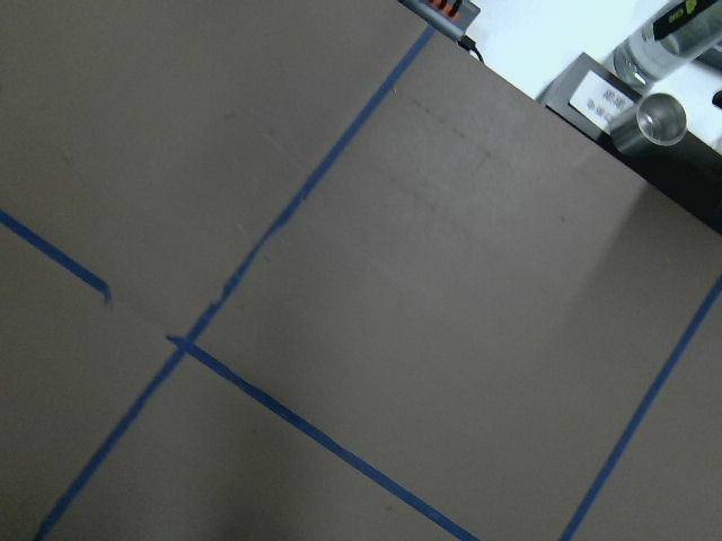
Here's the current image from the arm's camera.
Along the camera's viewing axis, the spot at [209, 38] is 50.7 cm out.
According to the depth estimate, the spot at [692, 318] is 52.8 cm from the camera.
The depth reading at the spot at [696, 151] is 56.2 cm.
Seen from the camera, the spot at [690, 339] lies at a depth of 52.6 cm.
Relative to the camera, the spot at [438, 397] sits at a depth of 49.5 cm.
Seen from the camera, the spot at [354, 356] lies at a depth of 49.1 cm.
